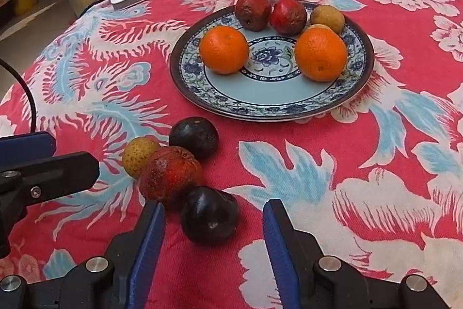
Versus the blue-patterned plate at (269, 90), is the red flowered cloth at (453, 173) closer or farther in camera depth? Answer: closer
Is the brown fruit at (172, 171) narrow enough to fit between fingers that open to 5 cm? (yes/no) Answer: yes
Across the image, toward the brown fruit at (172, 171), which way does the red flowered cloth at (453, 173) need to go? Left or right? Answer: left
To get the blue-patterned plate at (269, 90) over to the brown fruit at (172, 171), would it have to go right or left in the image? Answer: left
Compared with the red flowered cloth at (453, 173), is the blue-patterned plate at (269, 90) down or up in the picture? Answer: up
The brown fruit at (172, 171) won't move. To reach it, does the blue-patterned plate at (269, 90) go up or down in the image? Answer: down
